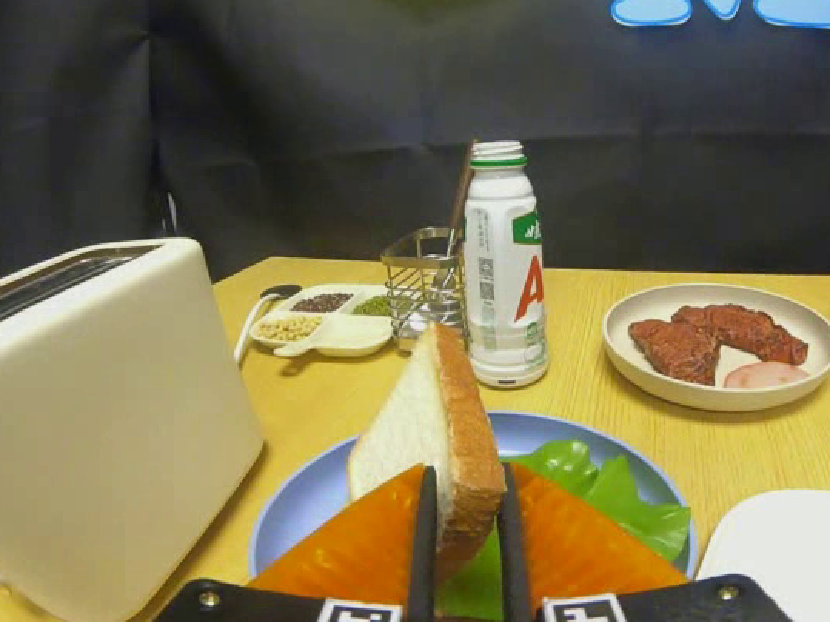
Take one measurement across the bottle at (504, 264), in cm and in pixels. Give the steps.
Real size ~ 5.7 cm
Edges: (462, 267), (541, 262)
Size in the image = sqrt((541 - 462)**2 + (267 - 262)**2) = 79 px
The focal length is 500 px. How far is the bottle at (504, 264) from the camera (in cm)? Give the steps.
Distance = focal length * real size / size in the image = 500 * 5.7 / 79 = 36.1 cm
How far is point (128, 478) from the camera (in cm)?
16.4
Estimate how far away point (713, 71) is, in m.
0.58
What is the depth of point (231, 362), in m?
0.27
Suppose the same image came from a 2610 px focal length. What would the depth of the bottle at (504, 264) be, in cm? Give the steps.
Distance = focal length * real size / size in the image = 2610 * 5.7 / 79 = 188.3 cm
